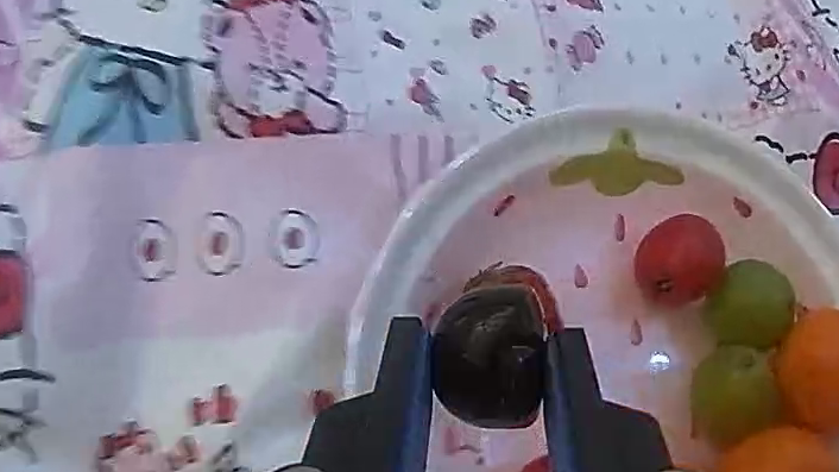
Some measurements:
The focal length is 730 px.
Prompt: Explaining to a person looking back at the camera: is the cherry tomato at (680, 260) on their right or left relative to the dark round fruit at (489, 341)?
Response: left

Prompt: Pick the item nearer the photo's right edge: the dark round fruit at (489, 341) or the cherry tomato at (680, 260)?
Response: the cherry tomato

